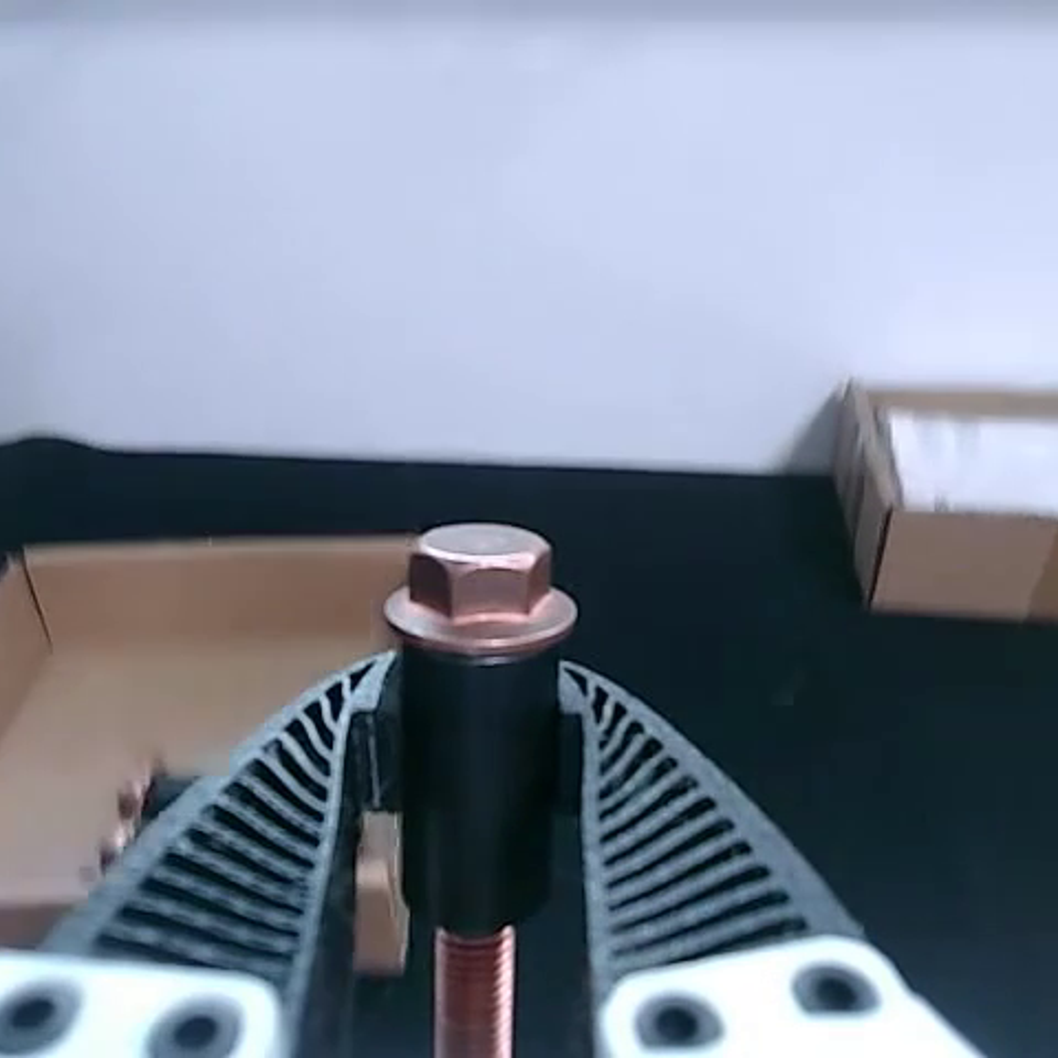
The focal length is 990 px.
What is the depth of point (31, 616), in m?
0.386
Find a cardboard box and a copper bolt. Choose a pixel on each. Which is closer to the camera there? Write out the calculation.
Cardboard box: at (98, 662), depth ≈ 39.2 cm
Copper bolt: at (474, 968), depth ≈ 12.9 cm
Depths: 12.9 < 39.2
Closer to the camera: copper bolt
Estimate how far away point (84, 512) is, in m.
0.483
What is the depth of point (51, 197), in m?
0.464
